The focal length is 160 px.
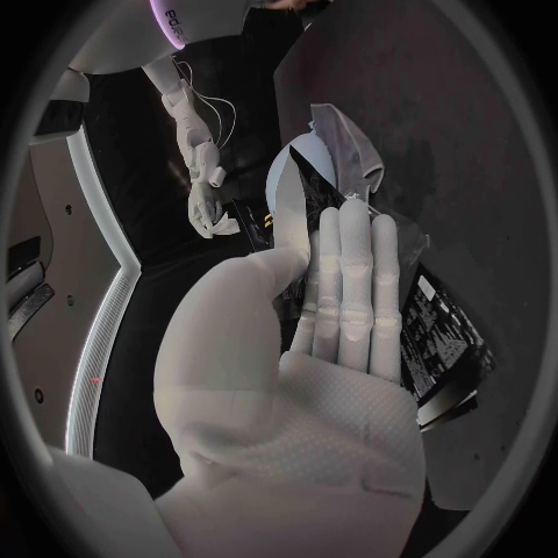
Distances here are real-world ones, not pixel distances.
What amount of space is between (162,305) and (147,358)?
344 mm

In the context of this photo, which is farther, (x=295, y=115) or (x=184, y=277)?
(x=184, y=277)

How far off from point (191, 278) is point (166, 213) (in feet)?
1.89

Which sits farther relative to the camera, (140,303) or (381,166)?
(140,303)

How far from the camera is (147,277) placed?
1.20 meters

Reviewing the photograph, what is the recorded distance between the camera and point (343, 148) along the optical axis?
252mm

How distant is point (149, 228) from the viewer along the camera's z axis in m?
1.15

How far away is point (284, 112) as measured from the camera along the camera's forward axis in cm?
52.7

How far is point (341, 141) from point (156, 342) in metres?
1.21

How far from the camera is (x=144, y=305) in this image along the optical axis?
3.272ft

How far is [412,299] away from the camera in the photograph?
0.19m

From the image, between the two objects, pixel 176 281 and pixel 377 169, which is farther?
pixel 176 281

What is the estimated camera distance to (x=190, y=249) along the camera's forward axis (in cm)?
127.9

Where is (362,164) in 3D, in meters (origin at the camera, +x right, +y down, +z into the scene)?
(0.141, -0.161, 0.222)

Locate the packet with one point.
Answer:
(446, 344)

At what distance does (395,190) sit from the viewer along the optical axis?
0.596 feet

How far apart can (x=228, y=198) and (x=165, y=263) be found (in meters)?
0.79

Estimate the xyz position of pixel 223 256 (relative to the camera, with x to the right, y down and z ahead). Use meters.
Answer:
(-0.438, -0.147, 1.157)
